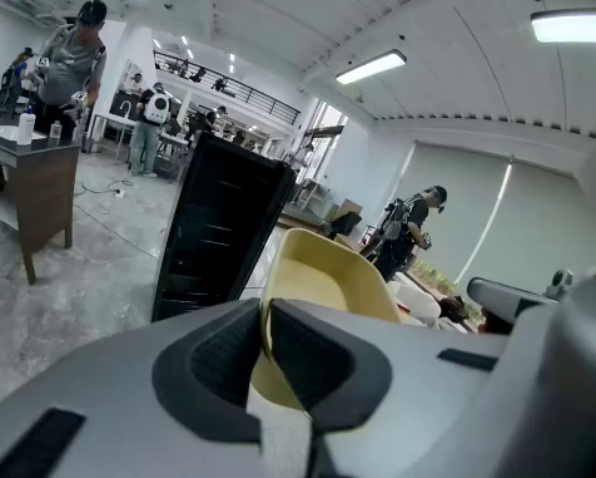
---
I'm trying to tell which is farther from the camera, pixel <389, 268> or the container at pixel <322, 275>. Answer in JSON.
{"value": "pixel <389, 268>"}
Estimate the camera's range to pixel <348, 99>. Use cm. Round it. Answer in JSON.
{"value_cm": 333}
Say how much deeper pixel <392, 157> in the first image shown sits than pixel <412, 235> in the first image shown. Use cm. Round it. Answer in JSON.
{"value_cm": 158}
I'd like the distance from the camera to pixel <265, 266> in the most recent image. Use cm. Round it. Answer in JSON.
{"value_cm": 215}
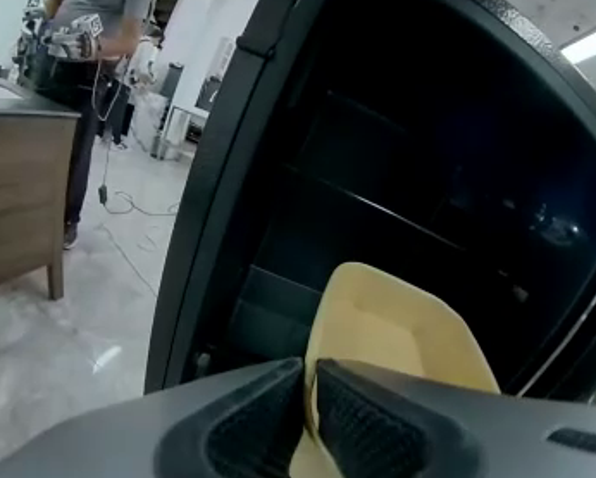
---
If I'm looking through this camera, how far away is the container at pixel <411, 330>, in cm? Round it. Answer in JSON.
{"value_cm": 19}
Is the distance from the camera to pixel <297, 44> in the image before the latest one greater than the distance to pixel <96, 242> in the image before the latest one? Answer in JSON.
{"value": true}
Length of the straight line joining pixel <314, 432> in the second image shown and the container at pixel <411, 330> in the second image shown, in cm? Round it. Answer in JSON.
{"value_cm": 12}
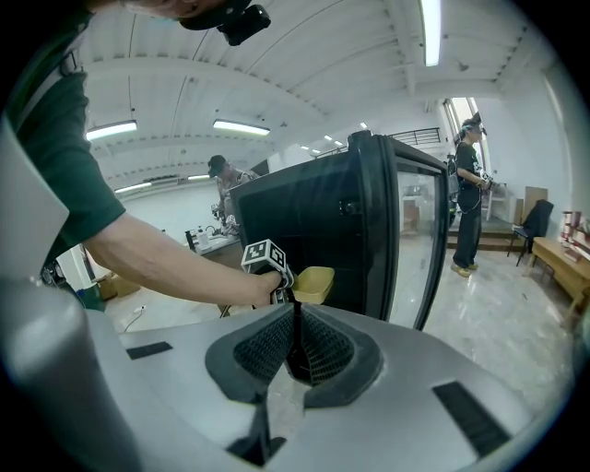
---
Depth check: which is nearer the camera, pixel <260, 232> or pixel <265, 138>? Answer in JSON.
{"value": "pixel <260, 232>"}
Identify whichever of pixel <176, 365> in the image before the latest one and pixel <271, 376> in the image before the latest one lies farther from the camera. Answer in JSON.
{"value": "pixel <176, 365> in the image before the latest one"}
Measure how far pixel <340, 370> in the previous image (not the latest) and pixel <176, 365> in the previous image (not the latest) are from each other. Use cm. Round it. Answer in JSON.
{"value_cm": 18}
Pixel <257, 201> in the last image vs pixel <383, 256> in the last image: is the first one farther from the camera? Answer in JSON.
{"value": true}
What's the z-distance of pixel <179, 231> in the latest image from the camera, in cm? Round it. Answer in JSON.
{"value_cm": 422}
